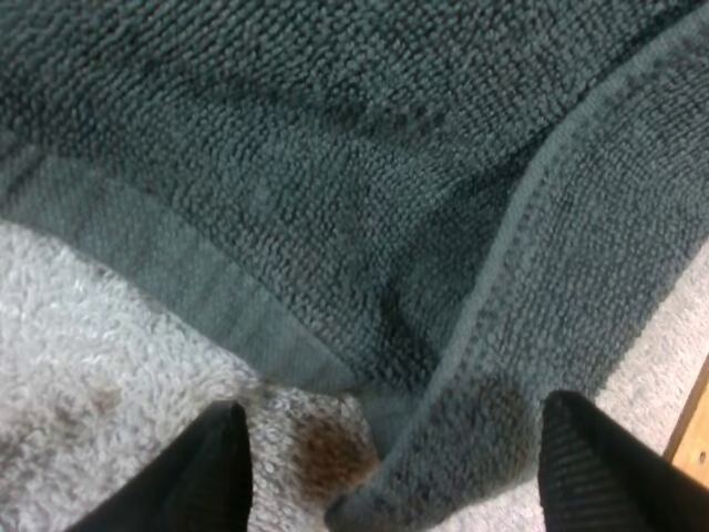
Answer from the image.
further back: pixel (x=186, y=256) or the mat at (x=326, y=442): the mat at (x=326, y=442)
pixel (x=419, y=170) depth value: 14.6 cm
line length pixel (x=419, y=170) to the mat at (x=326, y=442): 6.3 cm
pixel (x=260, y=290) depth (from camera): 12.9 cm
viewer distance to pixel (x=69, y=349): 11.8 cm
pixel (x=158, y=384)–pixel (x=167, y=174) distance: 3.9 cm
